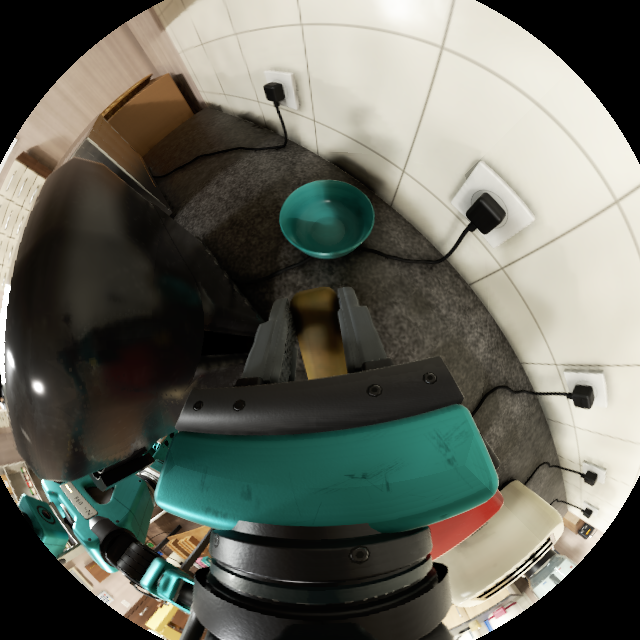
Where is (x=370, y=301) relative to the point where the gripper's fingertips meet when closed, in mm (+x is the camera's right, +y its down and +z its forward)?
(79, -21, 163)

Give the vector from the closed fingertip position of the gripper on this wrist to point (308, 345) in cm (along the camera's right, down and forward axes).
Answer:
(-0.5, 2.5, -0.5)

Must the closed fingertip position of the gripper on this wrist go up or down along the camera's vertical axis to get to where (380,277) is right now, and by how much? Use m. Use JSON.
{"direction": "up", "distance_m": 0.059}

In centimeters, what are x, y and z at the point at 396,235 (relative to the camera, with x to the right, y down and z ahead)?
(12.9, -14.2, 32.6)

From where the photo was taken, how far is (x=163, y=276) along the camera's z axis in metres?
0.111

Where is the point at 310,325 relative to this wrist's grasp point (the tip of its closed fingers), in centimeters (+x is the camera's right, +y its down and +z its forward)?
(-0.4, 1.1, -1.0)

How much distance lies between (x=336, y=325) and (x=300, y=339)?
0.027 metres

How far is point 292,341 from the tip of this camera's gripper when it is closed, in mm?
30

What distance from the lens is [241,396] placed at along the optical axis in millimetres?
66

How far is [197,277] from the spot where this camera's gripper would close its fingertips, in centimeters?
11.7

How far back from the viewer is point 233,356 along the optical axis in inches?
8.66

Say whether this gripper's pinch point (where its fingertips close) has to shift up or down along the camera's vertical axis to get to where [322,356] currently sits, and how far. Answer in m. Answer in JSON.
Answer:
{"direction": "down", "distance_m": 0.033}

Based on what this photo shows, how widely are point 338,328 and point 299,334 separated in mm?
27

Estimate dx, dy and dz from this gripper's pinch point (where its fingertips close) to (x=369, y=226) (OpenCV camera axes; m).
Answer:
(0.071, -0.123, 0.120)

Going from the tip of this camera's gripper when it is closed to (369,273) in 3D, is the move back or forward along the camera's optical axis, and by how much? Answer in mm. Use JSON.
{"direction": "forward", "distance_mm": 168}

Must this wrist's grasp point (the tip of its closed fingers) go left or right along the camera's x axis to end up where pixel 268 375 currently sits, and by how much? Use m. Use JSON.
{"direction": "left", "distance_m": 0.019}

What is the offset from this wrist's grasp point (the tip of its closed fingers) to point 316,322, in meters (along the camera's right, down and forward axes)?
(0.000, 0.009, -0.010)

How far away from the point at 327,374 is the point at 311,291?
0.202ft

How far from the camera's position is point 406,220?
0.328 m

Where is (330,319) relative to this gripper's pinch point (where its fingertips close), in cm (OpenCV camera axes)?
(1.0, 0.7, -1.1)
